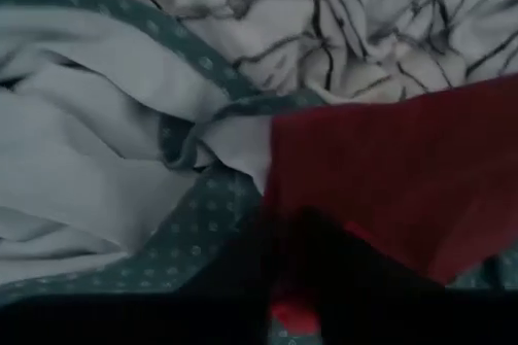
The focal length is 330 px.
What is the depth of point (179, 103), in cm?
10.4
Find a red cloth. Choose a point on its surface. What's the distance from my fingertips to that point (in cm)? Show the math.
Where the fingertips would meet: at (288, 221), depth: about 11.0 cm
Red cloth: at (435, 170), depth: about 10.7 cm
Ahead = object depth - fingertip depth = 10.7 - 11.0 = -0.3 cm
Right of the fingertips: about 4.7 cm
Down from the fingertips: about -1.7 cm
Distance = sqrt(ahead^2 + right^2 + down^2) = sqrt((-0.3)^2 + 4.7^2 + (-1.7)^2) = 5.0 cm
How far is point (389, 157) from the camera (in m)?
0.11
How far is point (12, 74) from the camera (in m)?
0.10
